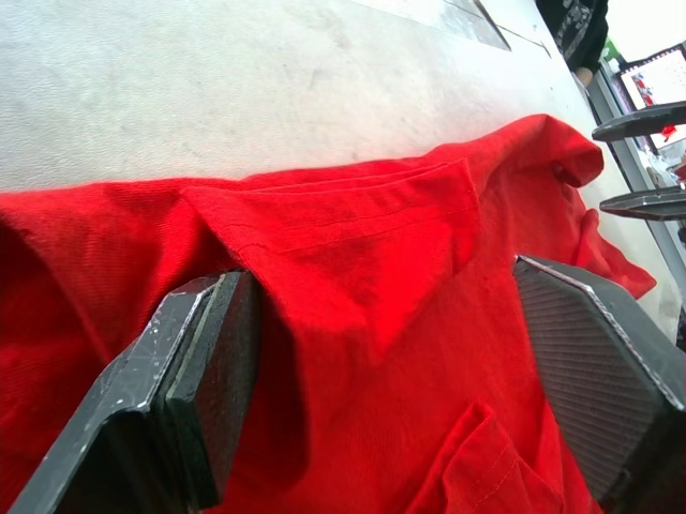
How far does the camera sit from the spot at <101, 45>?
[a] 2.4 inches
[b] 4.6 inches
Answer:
b
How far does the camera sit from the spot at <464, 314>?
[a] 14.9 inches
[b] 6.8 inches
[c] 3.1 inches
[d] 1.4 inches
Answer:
b
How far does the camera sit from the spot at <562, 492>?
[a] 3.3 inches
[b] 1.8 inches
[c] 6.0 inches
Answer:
c
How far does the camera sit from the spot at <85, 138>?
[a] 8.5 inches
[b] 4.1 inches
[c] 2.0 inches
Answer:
b
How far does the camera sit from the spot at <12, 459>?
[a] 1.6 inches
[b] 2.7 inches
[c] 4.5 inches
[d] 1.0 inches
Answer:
b
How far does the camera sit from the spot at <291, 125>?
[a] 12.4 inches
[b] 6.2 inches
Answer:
b
